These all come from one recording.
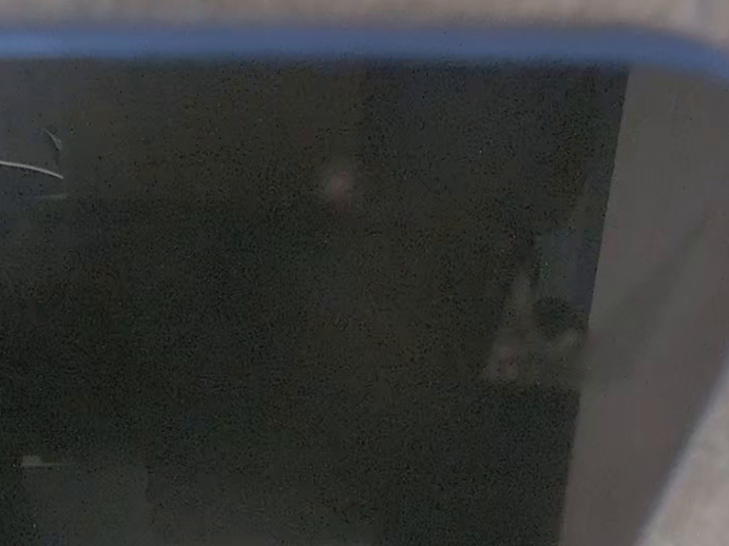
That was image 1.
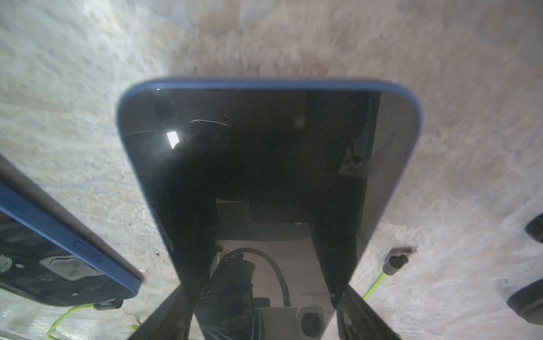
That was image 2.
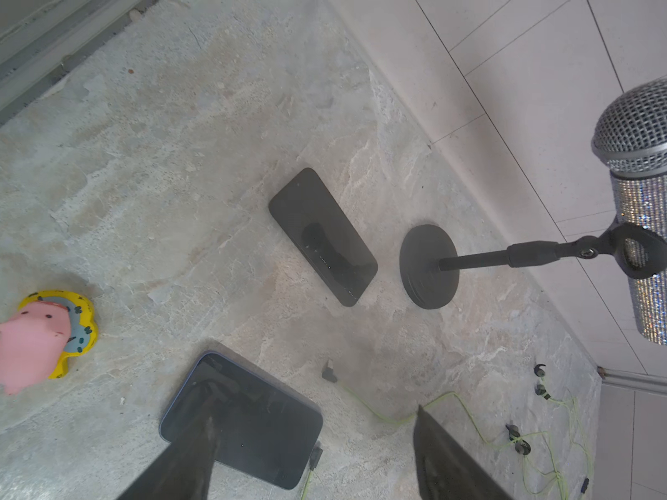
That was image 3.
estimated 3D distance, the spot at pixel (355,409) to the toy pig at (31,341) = 28.1 cm.
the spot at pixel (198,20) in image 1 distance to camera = 5.5 cm.
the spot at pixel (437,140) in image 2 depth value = 6.9 cm.
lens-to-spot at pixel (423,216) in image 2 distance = 9.7 cm.
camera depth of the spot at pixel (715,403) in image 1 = 8.8 cm.
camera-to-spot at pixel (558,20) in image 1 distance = 6.1 cm.
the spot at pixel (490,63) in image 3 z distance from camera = 37.3 cm.
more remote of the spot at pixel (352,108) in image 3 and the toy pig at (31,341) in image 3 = The spot at pixel (352,108) in image 3.
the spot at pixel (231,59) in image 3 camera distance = 28.0 cm.
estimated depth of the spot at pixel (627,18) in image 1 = 6.3 cm.
